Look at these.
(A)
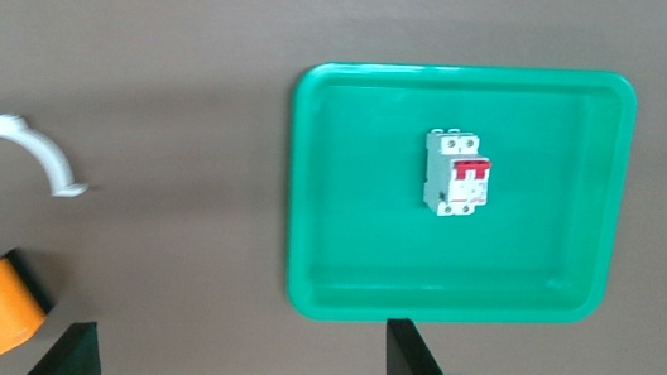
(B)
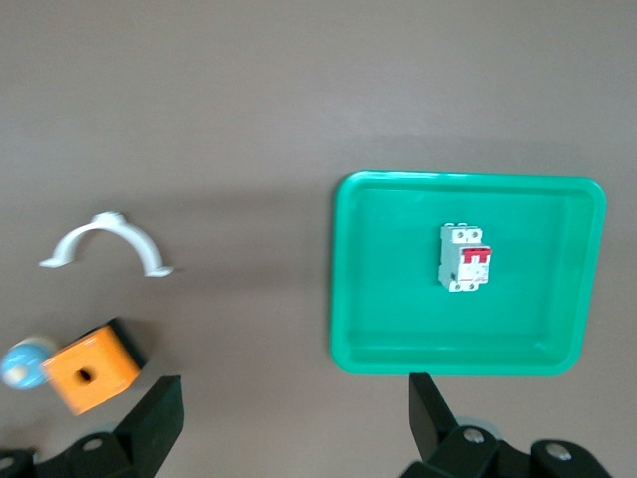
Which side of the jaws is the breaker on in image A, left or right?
Right
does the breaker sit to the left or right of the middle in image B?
Right
